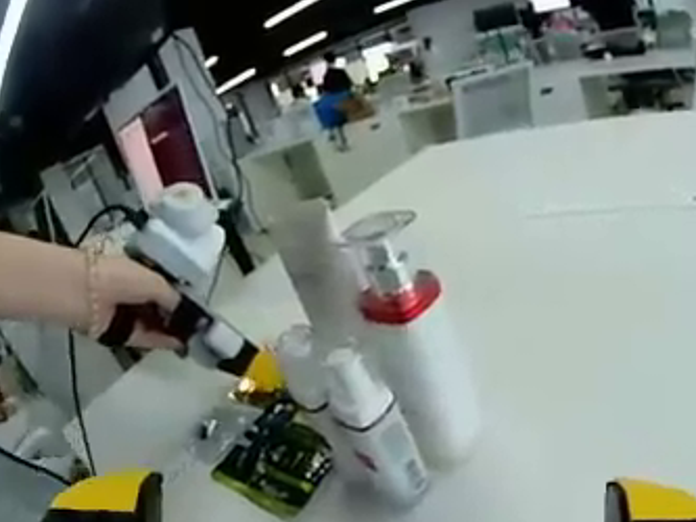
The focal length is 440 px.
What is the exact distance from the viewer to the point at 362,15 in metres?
5.212

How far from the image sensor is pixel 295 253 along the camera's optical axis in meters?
0.255

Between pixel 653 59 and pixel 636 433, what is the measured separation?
292.7 centimetres

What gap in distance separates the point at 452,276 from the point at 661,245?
0.248 metres

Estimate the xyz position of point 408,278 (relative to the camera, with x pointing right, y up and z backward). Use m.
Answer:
(0.032, -0.009, -0.228)

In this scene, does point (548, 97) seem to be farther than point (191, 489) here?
Yes

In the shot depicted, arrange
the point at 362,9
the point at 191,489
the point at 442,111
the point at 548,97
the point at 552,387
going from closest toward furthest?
the point at 552,387
the point at 191,489
the point at 548,97
the point at 442,111
the point at 362,9

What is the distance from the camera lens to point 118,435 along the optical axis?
443mm

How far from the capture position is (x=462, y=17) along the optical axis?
499.2 cm

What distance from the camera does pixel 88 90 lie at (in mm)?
744

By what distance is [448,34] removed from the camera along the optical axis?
516.4 cm

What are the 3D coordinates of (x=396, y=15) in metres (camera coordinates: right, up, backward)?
(0.618, 3.309, -5.220)

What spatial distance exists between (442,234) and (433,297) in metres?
0.417

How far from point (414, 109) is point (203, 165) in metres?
2.288

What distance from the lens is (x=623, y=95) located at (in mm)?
2362

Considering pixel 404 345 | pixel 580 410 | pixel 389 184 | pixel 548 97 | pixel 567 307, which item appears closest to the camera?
pixel 404 345

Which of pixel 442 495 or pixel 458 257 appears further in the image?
pixel 458 257

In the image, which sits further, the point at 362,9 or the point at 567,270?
the point at 362,9

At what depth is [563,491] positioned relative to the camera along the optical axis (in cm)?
21.0

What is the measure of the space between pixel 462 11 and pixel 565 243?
568.4 cm

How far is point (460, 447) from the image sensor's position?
25.9cm

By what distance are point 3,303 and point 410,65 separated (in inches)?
230.67

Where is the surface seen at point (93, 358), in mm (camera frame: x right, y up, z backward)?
(-1057, -392, -1563)
